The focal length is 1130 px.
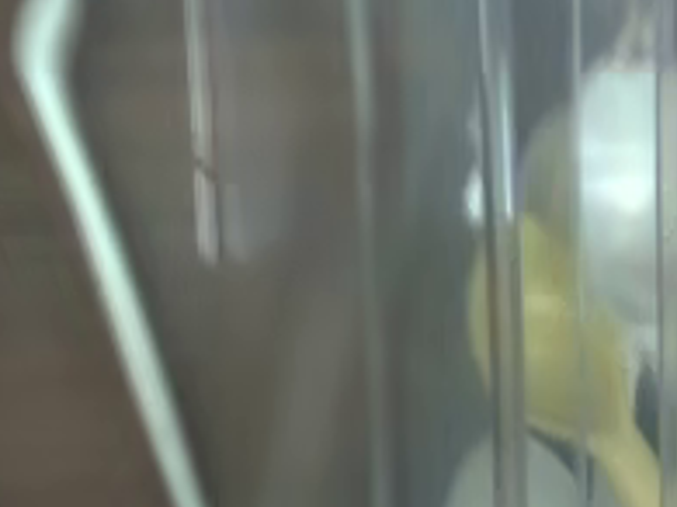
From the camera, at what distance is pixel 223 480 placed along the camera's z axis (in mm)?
244

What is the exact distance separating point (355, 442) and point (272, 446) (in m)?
0.020

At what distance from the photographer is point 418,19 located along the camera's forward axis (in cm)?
25.9

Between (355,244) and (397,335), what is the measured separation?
0.90 inches

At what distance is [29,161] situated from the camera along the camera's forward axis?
224mm

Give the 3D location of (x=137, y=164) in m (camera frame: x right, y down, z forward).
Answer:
(-0.042, -0.019, 0.233)

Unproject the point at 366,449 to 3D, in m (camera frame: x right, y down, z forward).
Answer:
(0.005, 0.044, 0.257)

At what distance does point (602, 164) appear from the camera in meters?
0.276

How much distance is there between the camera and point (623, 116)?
0.922ft

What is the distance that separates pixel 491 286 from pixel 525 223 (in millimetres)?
16

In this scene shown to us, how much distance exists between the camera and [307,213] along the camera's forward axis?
0.249 metres

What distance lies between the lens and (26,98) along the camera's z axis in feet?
0.731

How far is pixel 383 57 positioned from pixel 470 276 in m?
0.053

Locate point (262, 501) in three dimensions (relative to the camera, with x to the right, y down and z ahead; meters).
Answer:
(-0.017, 0.054, 0.248)

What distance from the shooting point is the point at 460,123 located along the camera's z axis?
26.4 centimetres

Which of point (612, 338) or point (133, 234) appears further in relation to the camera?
point (612, 338)

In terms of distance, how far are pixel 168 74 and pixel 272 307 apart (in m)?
0.055

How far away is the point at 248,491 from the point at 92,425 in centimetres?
3.8

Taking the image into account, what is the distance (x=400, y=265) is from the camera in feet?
0.850

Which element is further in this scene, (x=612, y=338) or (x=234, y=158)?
(x=612, y=338)
